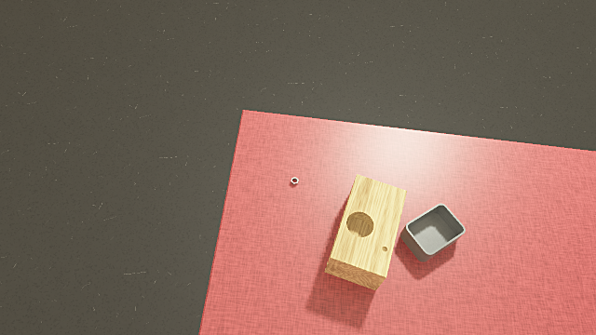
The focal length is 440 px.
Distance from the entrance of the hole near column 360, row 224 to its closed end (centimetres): 2
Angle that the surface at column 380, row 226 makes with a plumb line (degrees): 90
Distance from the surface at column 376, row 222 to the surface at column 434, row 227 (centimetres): 11
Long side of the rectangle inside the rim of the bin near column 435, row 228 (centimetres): 6
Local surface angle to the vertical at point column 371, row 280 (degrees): 0
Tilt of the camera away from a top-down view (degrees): 32
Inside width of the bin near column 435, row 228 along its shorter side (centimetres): 4
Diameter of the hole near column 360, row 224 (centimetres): 3
